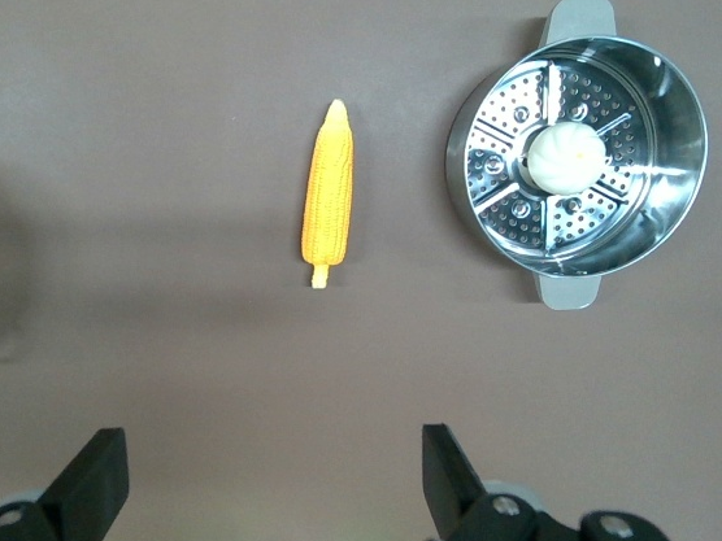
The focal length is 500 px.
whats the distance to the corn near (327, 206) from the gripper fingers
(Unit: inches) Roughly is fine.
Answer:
15 inches.
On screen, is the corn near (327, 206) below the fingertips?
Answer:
No.
